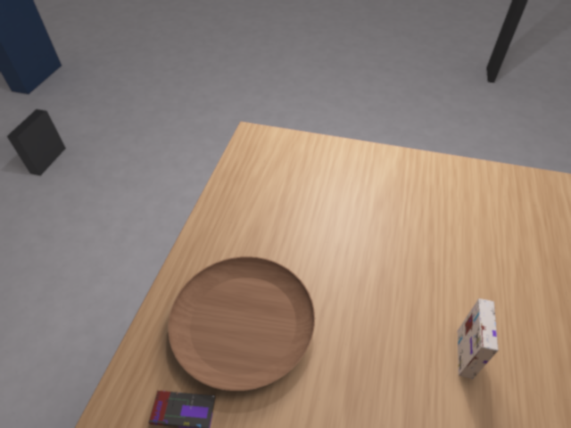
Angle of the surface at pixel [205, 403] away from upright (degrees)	90
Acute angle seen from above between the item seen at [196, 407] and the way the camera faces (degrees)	84
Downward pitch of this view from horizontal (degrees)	49
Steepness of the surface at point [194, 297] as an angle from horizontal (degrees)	28
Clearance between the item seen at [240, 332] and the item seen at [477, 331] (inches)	8
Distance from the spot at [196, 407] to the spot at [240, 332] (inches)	4
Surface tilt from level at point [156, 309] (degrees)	0
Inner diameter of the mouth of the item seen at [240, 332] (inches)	8
